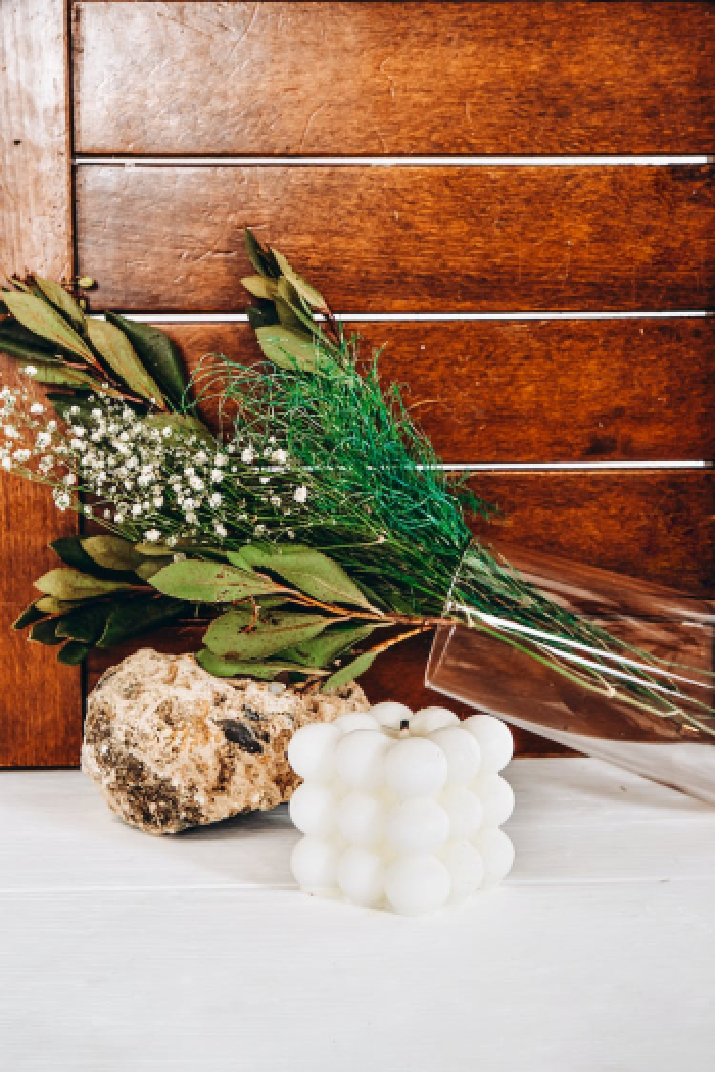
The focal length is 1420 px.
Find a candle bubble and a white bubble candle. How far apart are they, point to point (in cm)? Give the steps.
Candle bubble: at (417, 885), depth: about 40.7 cm
White bubble candle: at (401, 807), depth: about 40.9 cm
Offset in the image plane: about 2.2 cm
Depth offset = 40.9 - 40.7 = 0.2 cm
Straight-line distance = sqrt(offset in the image plane^2 + depth offset^2) = sqrt(2.2^2 + 0.2^2) = 2.2 cm
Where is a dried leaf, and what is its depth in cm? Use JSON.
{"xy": [211, 582], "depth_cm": 46.7}
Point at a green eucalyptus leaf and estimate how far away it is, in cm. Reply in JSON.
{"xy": [307, 572], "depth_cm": 47.0}
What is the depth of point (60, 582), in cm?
50.0
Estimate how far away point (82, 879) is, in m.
0.437
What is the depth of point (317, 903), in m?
0.423
